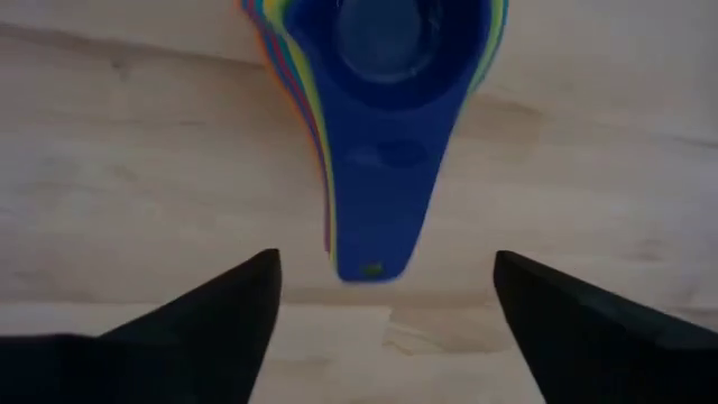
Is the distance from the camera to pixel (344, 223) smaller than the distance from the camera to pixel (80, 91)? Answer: Yep.
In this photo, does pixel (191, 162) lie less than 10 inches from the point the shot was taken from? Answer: Yep.
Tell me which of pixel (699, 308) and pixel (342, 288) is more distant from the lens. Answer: pixel (699, 308)
